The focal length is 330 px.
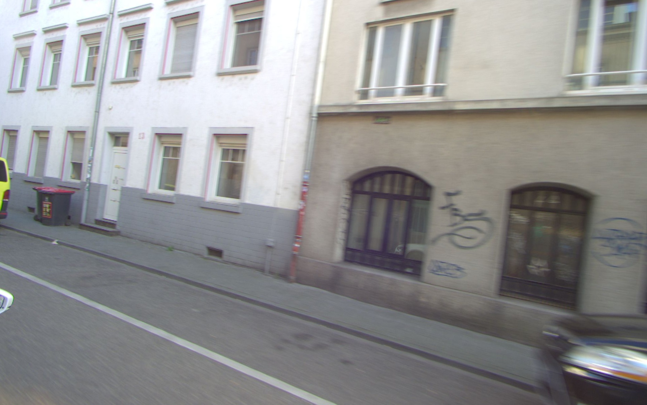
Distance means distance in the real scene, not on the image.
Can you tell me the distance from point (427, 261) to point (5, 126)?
1635cm

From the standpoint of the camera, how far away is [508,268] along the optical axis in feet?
17.7

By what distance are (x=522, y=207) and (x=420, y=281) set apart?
6.68ft

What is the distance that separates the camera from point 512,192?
550cm

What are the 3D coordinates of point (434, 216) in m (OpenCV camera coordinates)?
(1.88, 0.08, 5.70)

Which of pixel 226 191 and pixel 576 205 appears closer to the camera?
pixel 576 205

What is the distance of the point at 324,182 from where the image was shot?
22.1 feet

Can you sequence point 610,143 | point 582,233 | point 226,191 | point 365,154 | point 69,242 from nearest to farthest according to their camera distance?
1. point 610,143
2. point 582,233
3. point 365,154
4. point 69,242
5. point 226,191

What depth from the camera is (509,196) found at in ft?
18.1

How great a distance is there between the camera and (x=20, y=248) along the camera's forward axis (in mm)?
7008

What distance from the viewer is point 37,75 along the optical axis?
12097 millimetres

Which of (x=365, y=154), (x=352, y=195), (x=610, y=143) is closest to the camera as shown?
(x=610, y=143)

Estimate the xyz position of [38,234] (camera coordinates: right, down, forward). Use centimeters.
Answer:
(-758, 59, 880)

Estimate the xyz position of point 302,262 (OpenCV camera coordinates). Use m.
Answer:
(-0.46, 1.00, 6.81)

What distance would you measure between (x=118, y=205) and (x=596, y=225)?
1138 centimetres

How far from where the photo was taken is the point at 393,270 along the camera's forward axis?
20.7 ft

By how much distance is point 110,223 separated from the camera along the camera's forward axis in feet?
32.1

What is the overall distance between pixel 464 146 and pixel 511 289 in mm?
2364

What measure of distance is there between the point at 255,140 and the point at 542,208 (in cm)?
575

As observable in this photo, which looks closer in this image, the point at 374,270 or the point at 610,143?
the point at 610,143

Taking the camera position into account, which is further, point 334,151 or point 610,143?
point 334,151

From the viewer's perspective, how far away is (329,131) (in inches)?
268

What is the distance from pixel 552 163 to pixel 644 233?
1.41 meters
